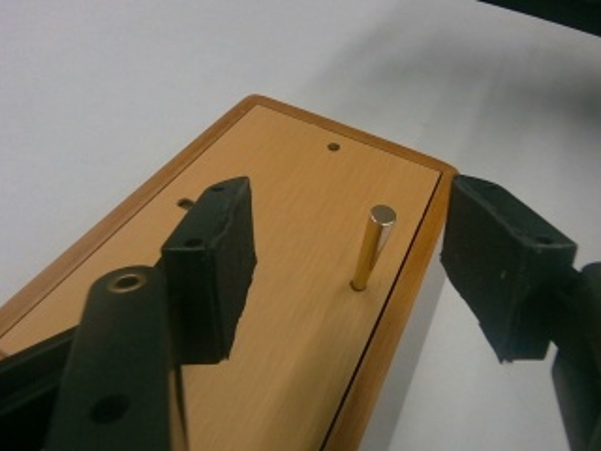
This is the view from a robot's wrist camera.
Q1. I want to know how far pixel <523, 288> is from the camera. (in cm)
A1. ~7.7 cm

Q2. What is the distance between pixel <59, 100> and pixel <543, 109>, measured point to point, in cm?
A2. ~32.5 cm

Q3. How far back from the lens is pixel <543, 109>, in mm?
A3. ~285 mm

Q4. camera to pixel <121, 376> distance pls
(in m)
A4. ~0.055 m

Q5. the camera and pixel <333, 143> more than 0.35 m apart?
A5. no

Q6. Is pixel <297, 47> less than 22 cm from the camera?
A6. no

